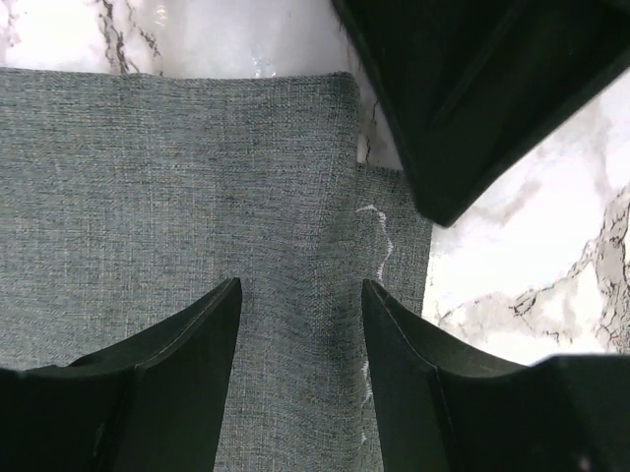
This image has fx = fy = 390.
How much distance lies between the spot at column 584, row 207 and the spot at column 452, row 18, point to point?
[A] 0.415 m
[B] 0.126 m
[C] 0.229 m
[B]
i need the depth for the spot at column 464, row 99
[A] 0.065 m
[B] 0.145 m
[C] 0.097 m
[C]
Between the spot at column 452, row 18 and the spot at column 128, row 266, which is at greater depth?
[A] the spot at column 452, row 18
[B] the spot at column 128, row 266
[B]
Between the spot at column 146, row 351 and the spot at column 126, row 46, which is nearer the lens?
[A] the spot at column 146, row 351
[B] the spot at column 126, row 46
[A]
